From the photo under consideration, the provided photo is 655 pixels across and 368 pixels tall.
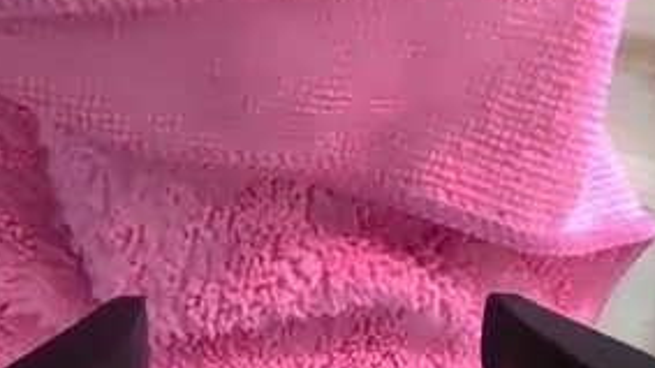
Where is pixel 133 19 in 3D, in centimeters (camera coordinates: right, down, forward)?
(-2.9, -2.4, 10.8)

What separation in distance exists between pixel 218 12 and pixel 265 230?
0.048 metres

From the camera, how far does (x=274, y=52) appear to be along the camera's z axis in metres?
0.119

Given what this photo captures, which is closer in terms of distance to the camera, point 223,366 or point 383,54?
point 383,54

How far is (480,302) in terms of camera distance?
15.4 centimetres

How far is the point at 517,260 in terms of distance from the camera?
15.6cm

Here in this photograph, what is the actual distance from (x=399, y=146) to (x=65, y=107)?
0.058 m

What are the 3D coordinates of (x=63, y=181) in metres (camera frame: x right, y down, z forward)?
(-0.048, 0.000, 0.133)

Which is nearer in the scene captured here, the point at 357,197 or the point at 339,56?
the point at 339,56

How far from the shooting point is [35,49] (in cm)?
10.8

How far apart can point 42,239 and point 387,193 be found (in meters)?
0.066

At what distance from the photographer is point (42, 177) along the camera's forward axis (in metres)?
0.137

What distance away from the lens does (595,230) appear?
0.151m

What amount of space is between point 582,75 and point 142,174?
80 mm

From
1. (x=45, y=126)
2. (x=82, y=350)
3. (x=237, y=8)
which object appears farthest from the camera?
(x=45, y=126)

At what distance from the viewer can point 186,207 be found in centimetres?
14.0

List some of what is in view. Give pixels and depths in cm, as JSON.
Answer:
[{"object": "pink towel", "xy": [265, 128], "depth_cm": 12.7}]

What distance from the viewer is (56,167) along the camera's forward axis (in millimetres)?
132
